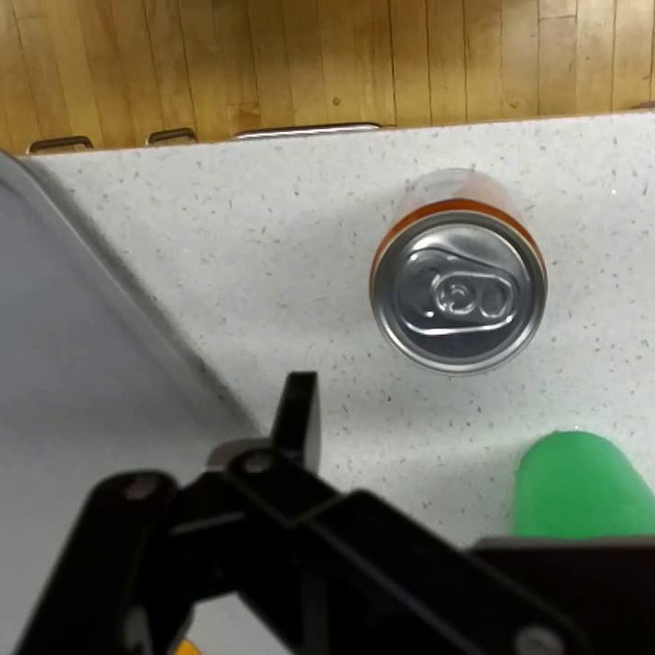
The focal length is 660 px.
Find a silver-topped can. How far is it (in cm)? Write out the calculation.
Location: (458, 269)
Edges: (385, 236), (542, 313)
Apparent span = sqrt((542 - 385)^2 + (313 - 236)^2) = 175 px
Real span: about 5.4 cm
Depth = focal length * real span / apparent span = 660 * 5.4 / 175 = 20.4 cm
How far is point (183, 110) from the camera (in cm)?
115.3
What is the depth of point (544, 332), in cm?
31.3
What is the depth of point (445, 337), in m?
0.211
